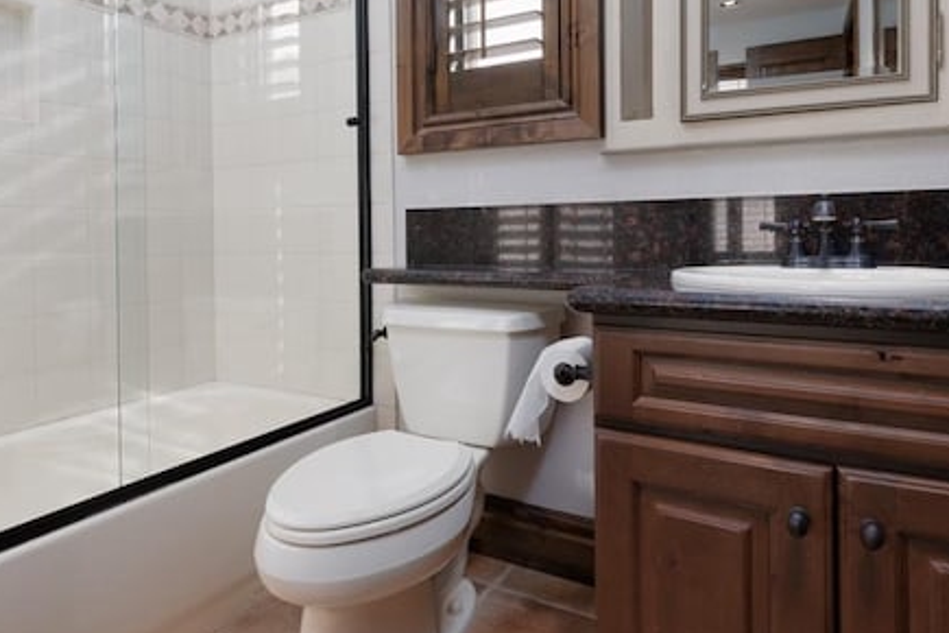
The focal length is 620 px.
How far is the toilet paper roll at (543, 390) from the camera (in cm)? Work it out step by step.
Opposite edges: (580, 336), (530, 444)
Real span ≈ 23.5 cm
Span in pixels = √((580 - 530)² + (444 - 336)²) = 119 px
Depth = focal length × real span / span in pixels = 620 × 23.5 / 119 = 122.4 cm
